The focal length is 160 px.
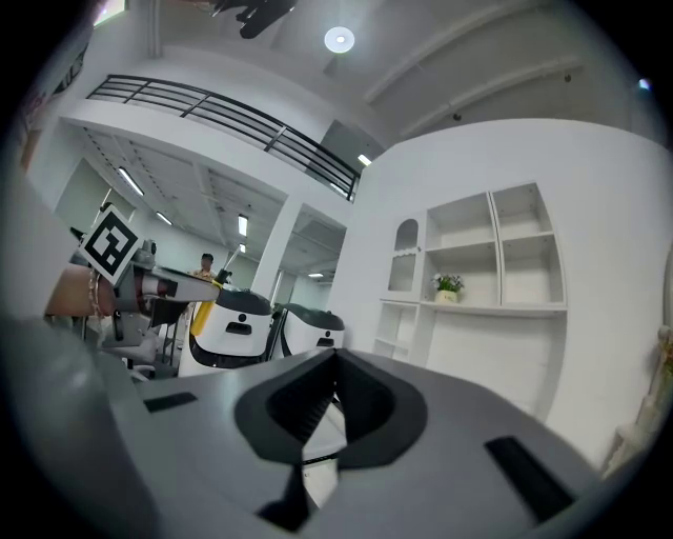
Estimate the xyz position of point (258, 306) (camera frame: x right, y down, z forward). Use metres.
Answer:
(-0.551, 0.252, 1.008)

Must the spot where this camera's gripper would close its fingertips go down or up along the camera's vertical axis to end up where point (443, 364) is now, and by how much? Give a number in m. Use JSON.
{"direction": "down", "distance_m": 0.511}

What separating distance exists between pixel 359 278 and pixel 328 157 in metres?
2.557

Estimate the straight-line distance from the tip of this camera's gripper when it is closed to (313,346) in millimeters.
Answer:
1195

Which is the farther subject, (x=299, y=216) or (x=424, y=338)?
(x=299, y=216)

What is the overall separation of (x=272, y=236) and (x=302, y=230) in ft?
5.108

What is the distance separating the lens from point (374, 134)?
129.60 inches

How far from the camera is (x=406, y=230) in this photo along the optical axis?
3.444ft

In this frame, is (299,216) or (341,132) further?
(341,132)

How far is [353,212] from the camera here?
8.083ft

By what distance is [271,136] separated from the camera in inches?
79.34

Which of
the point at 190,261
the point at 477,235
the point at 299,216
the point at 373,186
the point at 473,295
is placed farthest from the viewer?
the point at 190,261

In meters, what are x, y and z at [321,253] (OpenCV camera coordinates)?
(-0.491, -0.510, 4.617)

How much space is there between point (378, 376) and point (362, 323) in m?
1.491

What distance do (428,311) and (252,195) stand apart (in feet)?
10.357

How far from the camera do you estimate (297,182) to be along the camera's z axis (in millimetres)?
2031

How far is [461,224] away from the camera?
0.929m

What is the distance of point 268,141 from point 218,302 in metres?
2.651

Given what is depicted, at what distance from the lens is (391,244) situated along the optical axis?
1.128m

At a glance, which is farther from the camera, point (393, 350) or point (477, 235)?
point (393, 350)

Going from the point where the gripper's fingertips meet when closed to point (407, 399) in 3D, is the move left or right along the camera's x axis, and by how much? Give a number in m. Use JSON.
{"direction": "right", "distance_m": 0.036}

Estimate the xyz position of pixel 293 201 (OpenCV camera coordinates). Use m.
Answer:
(-0.593, -0.930, 1.988)

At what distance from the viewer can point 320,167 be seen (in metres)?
2.570

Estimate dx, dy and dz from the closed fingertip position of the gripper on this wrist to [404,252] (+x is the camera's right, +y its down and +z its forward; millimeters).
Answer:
(450, -175, 893)

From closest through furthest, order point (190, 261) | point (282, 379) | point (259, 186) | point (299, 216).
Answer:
point (282, 379) → point (259, 186) → point (299, 216) → point (190, 261)

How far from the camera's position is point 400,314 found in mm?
1130

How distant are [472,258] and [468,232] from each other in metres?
0.246
